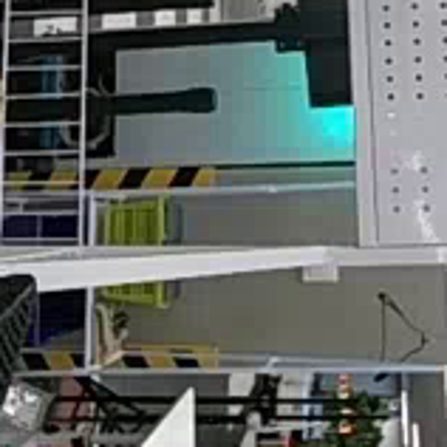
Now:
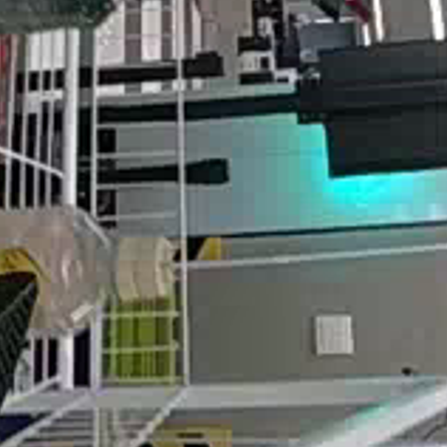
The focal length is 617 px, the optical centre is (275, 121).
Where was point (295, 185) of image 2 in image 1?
[283, 117]
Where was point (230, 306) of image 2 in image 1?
[222, 233]
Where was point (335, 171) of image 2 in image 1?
[314, 100]
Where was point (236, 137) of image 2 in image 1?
[232, 71]
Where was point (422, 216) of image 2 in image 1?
hidden
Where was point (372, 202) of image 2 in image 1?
hidden
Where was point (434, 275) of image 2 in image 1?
hidden
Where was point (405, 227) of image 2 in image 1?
hidden
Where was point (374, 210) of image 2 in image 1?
hidden
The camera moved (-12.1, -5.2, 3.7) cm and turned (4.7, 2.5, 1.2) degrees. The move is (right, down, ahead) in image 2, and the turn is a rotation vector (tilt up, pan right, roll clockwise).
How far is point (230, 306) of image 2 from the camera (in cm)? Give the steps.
In image 1: (222, 233)
Lens distortion: small
Corrected for the turn = (222, 233) rotated by (-4.7, -2.5, -1.2) degrees = (196, 288)
Disparity in x = 196 - 230 = -34 px
Pixels from centre = 196 - 275 = -79 px
Depth = (focal length * move right - pixels from centre * move ahead) / disparity = (617 * (-12.1) - (-79) * 3.7) / (-34) = (-7465.7 - (-292.3)) / (-34) = -7173.4 / (-34) = 211.0 cm
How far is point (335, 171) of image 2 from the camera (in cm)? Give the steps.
In image 1: (314, 100)
Lens distortion: small
Corrected for the turn = (314, 100) rotated by (-4.7, -2.5, -1.2) degrees = (287, 150)
Disparity in x = 287 - 335 = -48 px
Pixels from centre = 287 - 275 = 12 px
Depth = (focal length * move right - pixels from centre * move ahead) / disparity = (617 * (-12.1) - 12 * 3.7) / (-48) = (-7465.7 - 44.4) / (-48) = -7510.1 / (-48) = 156.5 cm
